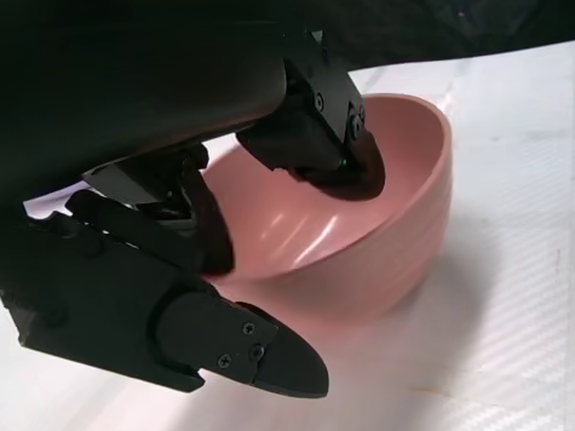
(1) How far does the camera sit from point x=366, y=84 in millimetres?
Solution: 464 millimeters
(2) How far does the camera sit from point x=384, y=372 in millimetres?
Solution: 163 millimeters
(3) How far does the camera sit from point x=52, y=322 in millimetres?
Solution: 82 millimeters
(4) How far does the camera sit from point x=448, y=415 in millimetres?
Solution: 141 millimeters
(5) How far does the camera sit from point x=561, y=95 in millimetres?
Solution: 317 millimeters
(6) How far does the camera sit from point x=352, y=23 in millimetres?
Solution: 678 millimeters
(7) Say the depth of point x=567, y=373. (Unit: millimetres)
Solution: 142 millimeters
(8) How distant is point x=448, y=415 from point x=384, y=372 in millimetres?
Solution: 28 millimeters
